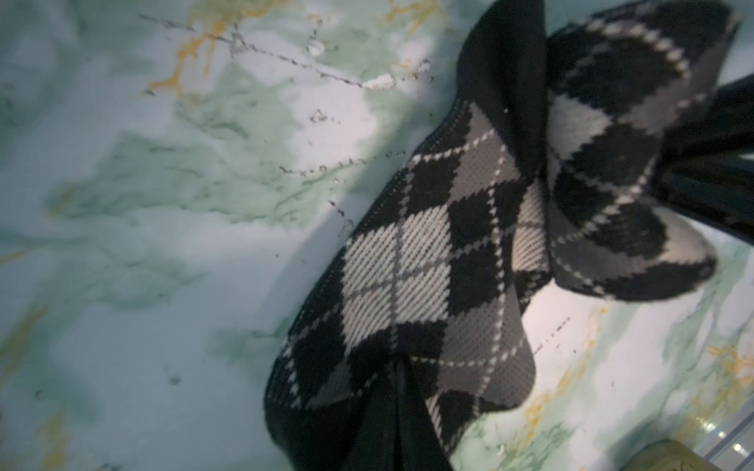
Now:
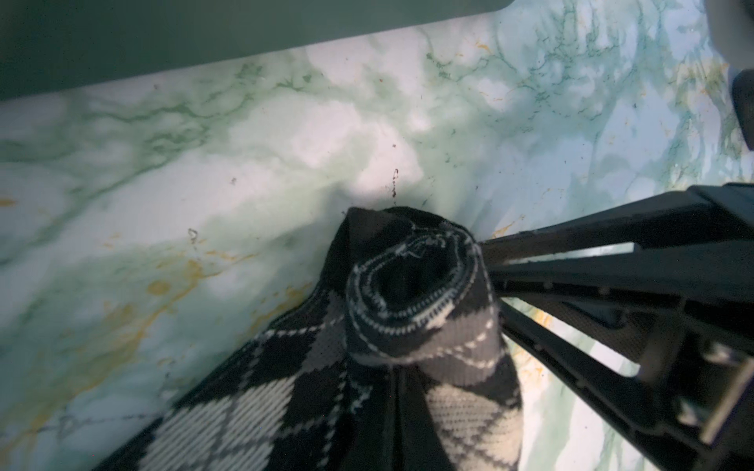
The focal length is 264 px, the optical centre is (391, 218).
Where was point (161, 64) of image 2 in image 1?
out of view
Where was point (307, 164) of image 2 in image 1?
out of view
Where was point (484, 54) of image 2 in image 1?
out of view
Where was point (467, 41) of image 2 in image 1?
out of view
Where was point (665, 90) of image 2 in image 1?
out of view
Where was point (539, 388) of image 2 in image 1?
hidden
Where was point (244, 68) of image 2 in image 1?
out of view
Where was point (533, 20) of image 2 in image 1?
out of view
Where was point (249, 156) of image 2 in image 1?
out of view
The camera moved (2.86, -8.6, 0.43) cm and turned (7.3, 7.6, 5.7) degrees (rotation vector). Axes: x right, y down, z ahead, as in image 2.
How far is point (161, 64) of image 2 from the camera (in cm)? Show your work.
Same point in image 1: out of view, so can't triangulate
Depth ≈ 8.3 cm
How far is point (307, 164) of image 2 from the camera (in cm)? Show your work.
Same point in image 1: out of view, so can't triangulate
Depth ≈ 10.1 cm
